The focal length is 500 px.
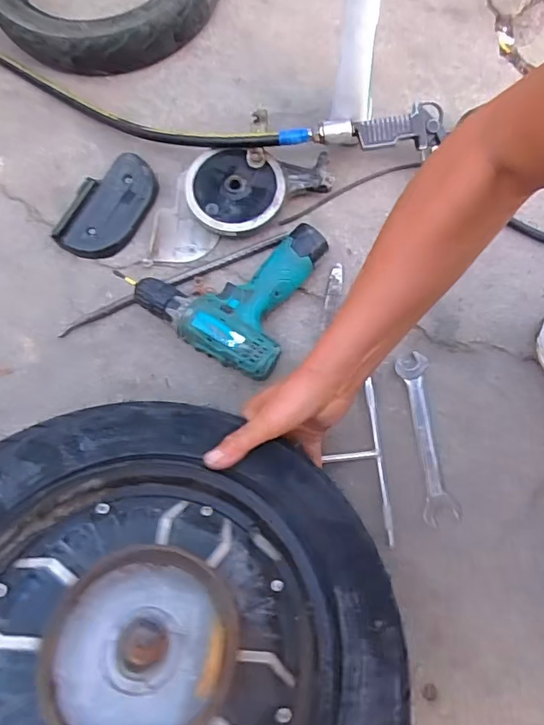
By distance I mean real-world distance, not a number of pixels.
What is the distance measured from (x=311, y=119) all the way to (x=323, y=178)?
126 millimetres

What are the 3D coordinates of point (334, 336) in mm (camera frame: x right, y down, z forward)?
(54, -23, 417)

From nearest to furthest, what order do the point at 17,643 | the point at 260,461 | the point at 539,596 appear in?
the point at 17,643 → the point at 260,461 → the point at 539,596

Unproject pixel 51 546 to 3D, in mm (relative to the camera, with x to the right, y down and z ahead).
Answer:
(-159, 133, 377)

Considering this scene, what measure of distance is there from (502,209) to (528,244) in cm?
28.5

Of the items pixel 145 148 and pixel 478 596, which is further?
pixel 145 148

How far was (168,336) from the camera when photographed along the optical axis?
0.616m

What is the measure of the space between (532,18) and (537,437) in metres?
0.605

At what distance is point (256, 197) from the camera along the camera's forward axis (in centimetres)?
60.9

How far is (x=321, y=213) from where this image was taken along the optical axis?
2.066 feet

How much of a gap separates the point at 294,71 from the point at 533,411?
55.4 cm

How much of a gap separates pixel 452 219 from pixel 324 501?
0.823 ft

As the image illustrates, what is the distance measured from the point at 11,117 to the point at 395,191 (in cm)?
53.5

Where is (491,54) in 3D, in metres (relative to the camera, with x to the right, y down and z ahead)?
(0.310, -0.435, 0.660)

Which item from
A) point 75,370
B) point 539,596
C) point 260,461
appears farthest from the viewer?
point 75,370

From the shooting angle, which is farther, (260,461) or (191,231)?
(191,231)

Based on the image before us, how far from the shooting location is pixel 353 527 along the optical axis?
16.54 inches

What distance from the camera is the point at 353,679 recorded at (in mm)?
359

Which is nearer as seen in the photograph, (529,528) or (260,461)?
(260,461)

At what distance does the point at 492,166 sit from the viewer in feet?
1.063

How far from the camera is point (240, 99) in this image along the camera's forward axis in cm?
66.8

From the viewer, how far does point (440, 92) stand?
2.123ft

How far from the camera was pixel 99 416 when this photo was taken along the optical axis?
42.8cm
